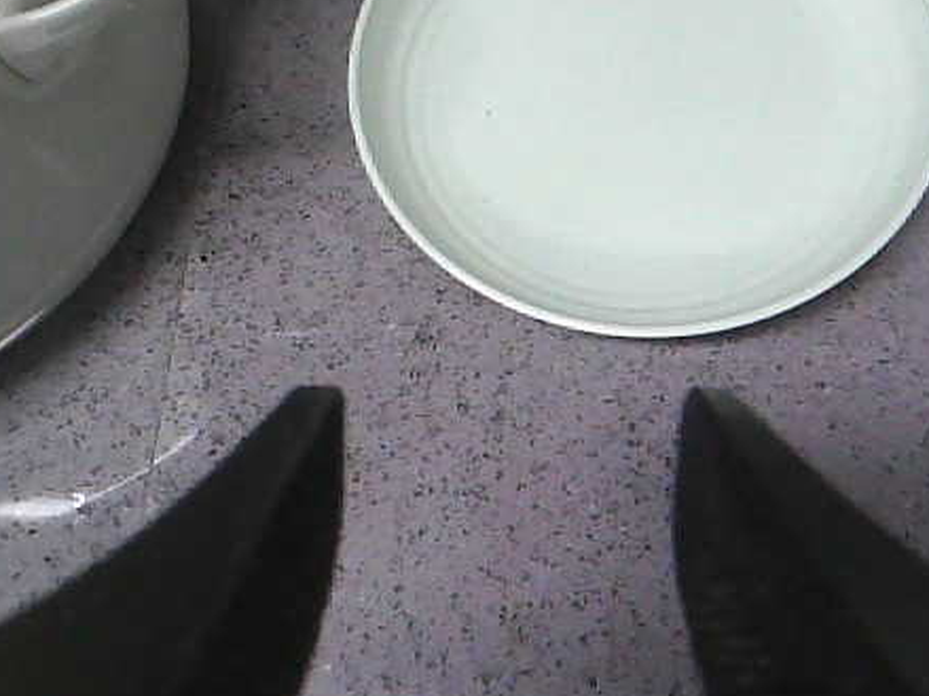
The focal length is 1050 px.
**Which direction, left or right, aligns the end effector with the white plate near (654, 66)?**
Right

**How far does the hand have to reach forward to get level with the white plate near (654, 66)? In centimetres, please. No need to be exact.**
About 26 cm

